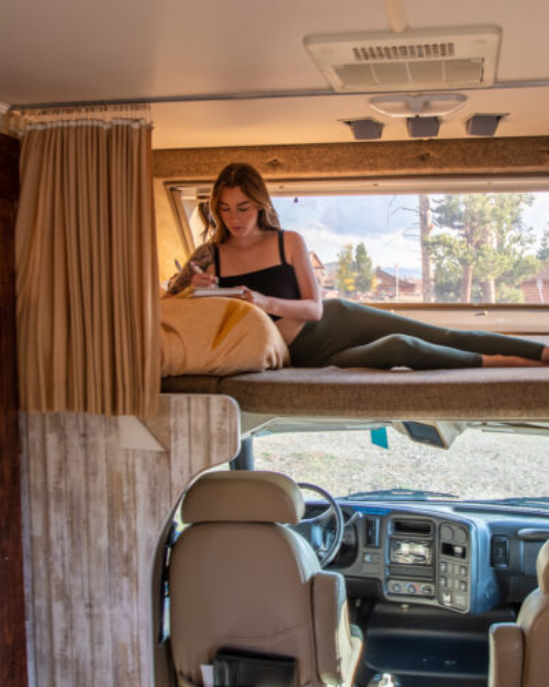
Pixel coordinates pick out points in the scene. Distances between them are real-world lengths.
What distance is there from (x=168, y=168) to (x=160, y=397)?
5.23ft

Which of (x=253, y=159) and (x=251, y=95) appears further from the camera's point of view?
(x=253, y=159)

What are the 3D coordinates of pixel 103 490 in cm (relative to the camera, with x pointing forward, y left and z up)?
(264, 61, -54)

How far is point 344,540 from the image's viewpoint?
12.2ft

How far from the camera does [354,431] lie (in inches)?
156

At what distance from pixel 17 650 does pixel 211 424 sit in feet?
3.82

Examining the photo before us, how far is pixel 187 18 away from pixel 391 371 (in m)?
1.32

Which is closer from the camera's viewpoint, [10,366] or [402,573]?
[10,366]

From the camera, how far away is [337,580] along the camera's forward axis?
8.21 feet

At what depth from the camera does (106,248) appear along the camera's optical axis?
2490 mm

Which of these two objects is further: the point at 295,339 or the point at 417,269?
the point at 417,269

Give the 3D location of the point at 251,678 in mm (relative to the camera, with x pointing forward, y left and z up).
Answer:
(2541, 78, -1218)

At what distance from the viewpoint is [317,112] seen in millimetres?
2839

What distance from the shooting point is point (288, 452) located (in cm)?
411

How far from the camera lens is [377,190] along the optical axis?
11.8 feet

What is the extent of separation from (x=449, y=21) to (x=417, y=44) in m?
0.16

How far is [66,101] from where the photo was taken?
9.22 feet

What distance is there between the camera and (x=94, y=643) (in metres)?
2.67

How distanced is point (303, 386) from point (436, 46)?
3.74ft

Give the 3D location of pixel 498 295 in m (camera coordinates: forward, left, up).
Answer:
(3.61, -1.20, 0.25)

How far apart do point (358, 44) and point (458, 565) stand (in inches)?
99.0
